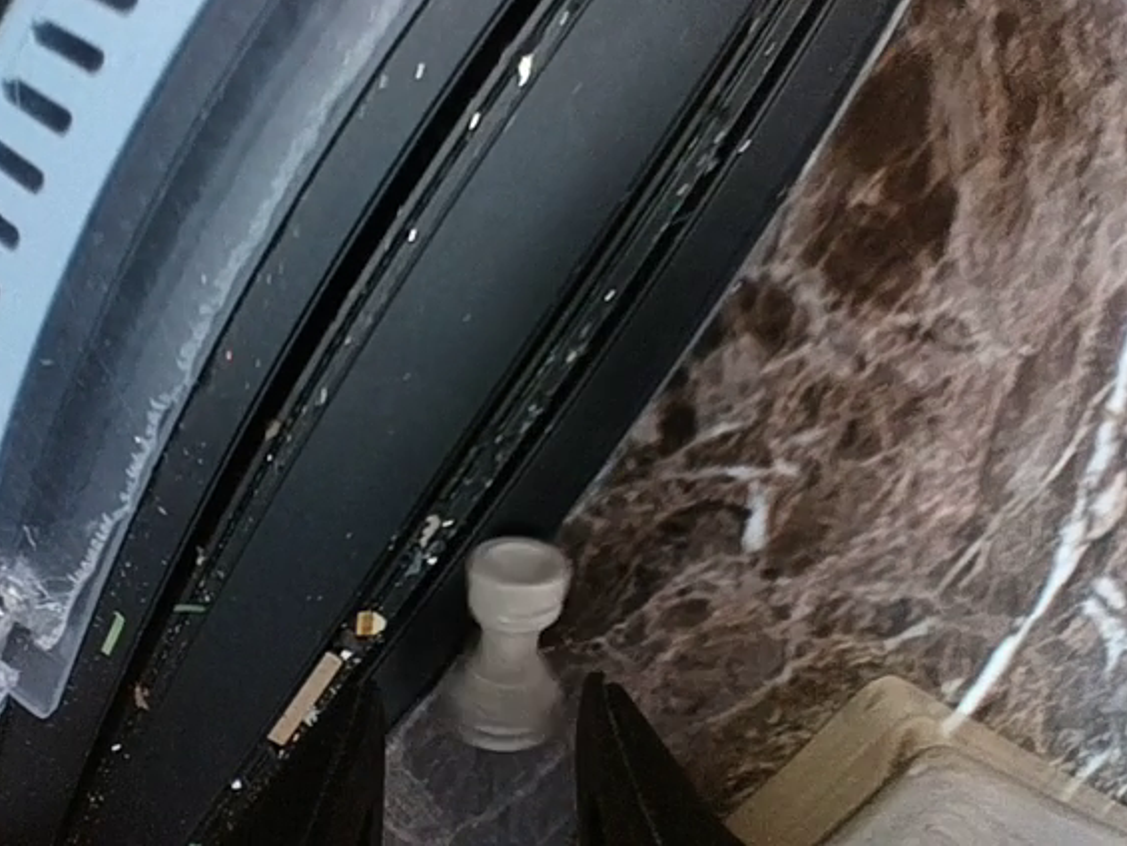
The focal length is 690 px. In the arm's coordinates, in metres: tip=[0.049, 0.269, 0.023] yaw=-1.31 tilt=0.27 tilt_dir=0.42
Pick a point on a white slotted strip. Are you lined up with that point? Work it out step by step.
White slotted strip: at (36, 288)
Where the gripper would land: (483, 685)
Error right in the image ≈ -0.074 m
Error up in the image ≈ 0.064 m
Image right, in the arm's axes = (cos(yaw), sin(yaw)) = (cos(-1.31), sin(-1.31)) = (0.258, -0.966)
Image up, in the arm's axes = (-sin(yaw), cos(yaw)) = (0.966, 0.258)
Move = error right × image right + error up × image up = -0.074 × (0.258, -0.966) + 0.064 × (0.966, 0.258) = (0.043, 0.088) m
Goal = tip + move = (0.049, 0.269) + (0.043, 0.088) = (0.092, 0.357) m
Distance to move = √(0.043² + 0.088²) = 0.098 m
Lined up (within 0.02 m)? 0.098 ≥ 0.02, so no
